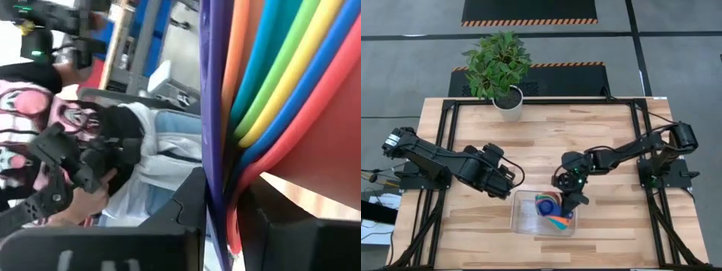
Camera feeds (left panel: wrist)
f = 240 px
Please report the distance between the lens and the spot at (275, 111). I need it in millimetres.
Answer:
70
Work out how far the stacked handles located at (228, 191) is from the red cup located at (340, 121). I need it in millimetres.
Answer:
42
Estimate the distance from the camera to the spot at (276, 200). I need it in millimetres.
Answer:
72
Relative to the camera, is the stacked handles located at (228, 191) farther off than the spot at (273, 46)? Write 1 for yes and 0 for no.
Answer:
1
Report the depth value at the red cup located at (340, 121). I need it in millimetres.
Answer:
72
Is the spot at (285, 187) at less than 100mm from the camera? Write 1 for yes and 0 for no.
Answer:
0
